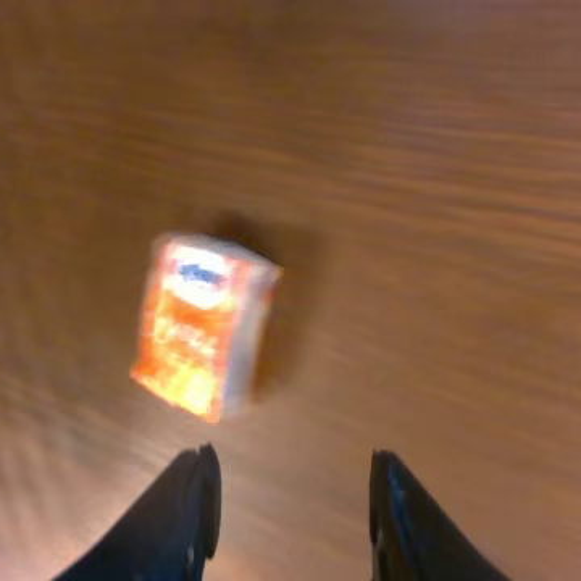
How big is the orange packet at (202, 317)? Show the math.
Actual size ≈ 7.7 cm
Opposite edges: (180, 408), (221, 241)
Size in pixels = √((221 - 180)² + (408 - 241)²) = 172 px
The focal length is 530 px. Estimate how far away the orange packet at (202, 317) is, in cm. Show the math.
Depth = focal length · actual size / size in pixels = 530 · 7.7 / 172 = 23.7 cm
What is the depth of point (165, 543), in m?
0.068
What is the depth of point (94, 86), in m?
0.296
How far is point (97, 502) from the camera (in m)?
0.300
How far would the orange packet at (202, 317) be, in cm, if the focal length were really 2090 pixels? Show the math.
Depth = focal length · actual size / size in pixels = 2090 · 7.7 / 172 = 93.6 cm
